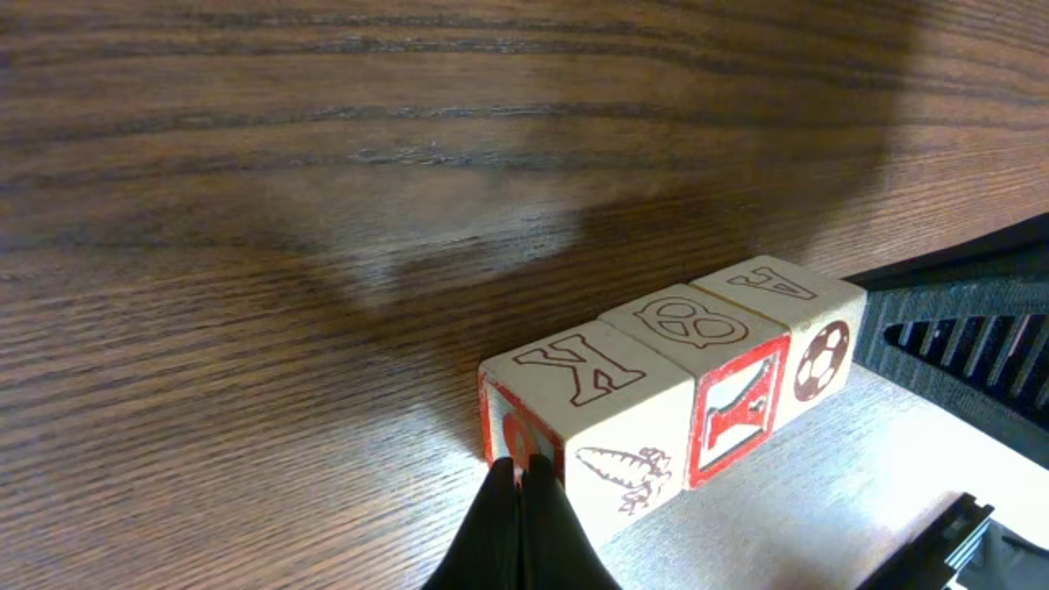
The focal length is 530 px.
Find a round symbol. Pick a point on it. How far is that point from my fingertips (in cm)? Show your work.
Where the fingertips would meet: pixel (521, 484), depth ≈ 9.5 cm
Round symbol: pixel (825, 354), depth ≈ 12.4 cm
Forward = object depth - fingertip depth = 12.4 - 9.5 = 2.9 cm
Right of the fingertips ≈ 7.1 cm
Down from the fingertips ≈ -2.0 cm
Distance = sqrt(forward^2 + right^2 + down^2) = sqrt(2.9^2 + 7.1^2 + (-2.0)^2) = 7.9 cm
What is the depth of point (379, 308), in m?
0.09
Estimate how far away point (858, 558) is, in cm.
32.3
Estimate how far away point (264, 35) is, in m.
0.07
